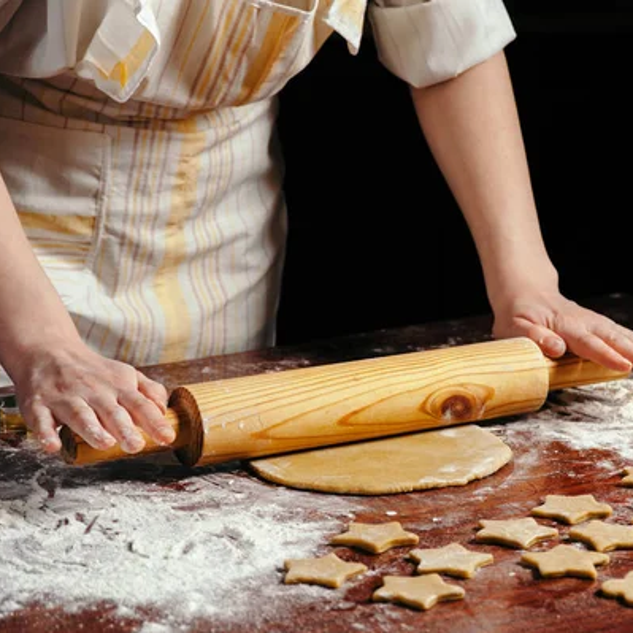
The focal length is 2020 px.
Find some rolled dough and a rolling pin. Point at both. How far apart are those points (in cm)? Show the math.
Rolled dough: pixel (391, 464), depth ≈ 148.9 cm
Rolling pin: pixel (356, 400), depth ≈ 151.3 cm
Difference across the image ≈ 5.3 cm
Depth difference = 151.3 − 148.9 = 2.4 cm
Straight-line distance = √(difference across the image² + depth difference²) = √(5.3² + 2.4²) = 5.8 cm
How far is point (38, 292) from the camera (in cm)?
150.8
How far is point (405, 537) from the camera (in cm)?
135.5
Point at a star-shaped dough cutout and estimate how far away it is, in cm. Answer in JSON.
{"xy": [416, 590], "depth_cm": 128.1}
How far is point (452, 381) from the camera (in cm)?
155.2
